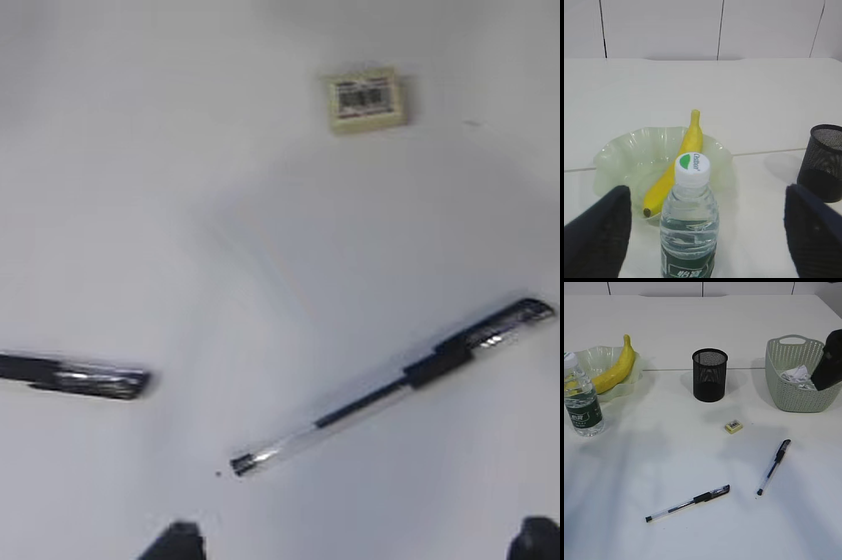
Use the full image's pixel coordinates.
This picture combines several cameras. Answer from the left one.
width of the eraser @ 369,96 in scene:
3 centimeters
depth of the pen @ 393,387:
35 centimeters
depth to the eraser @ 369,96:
36 centimeters
